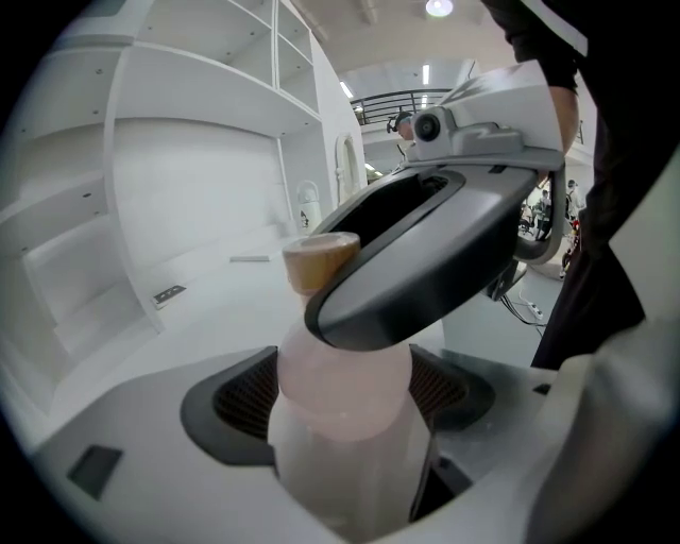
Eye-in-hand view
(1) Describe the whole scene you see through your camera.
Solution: A wide, round-edged view shows a white surface with empty white shelving on the left. In the middle are a pale pink rounded shape, a small tan object with a pale top, and a large grey and black device with a camera mounted on it. A person in dark clothes stands on the right, with a bright indoor space behind.
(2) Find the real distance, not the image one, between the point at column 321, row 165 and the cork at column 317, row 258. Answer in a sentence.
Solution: The segment joining the point at column 321, row 165 and the cork at column 317, row 258 has a length of 747 millimeters.
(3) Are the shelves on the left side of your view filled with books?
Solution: No, they look empty.
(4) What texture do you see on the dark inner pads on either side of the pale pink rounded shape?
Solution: A ridged, grid-like texture
